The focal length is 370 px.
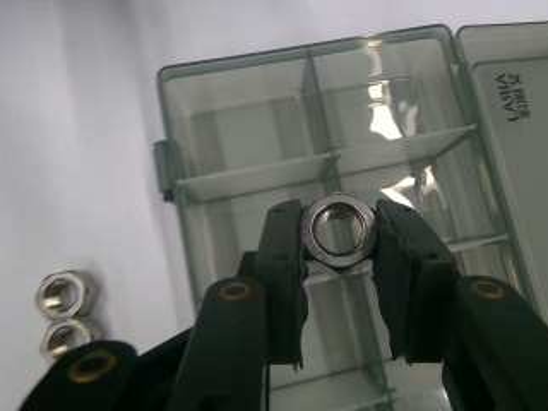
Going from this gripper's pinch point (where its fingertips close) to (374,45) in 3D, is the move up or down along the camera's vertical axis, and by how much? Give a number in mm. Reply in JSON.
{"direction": "up", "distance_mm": 77}

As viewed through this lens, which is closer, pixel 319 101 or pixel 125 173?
pixel 319 101

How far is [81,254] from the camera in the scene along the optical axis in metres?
0.190

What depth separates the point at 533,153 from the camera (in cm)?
18.9

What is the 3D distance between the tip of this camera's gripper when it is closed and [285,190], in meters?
0.083

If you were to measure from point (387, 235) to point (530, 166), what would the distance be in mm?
159

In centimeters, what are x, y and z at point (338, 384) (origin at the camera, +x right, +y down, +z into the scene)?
(3.0, 8.2, 16.8)

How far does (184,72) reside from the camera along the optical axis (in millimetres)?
158

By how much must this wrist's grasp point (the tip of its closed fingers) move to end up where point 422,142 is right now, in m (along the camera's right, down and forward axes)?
(0.048, -0.034, 0.050)

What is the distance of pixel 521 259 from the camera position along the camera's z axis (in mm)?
143

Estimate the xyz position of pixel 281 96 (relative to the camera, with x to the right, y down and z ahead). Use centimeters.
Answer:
(0.5, -5.8, 19.8)

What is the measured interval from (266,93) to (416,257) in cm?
14.7

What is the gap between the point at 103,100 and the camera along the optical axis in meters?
0.201

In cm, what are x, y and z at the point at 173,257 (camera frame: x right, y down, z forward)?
(-4.9, 2.6, 18.9)

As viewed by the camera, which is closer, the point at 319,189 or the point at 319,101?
the point at 319,101

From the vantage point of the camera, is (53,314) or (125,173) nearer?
(53,314)

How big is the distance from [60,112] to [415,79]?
0.189 meters

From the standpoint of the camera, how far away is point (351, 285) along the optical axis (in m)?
0.183

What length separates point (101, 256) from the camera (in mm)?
189

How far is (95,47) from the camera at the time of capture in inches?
8.10

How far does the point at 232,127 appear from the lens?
0.648ft

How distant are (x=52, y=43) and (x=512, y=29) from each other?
0.239m

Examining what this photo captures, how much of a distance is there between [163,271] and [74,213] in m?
0.053

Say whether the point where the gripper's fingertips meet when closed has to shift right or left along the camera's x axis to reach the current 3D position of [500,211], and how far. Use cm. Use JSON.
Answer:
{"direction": "right", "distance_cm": 7.8}

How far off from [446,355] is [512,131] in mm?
168
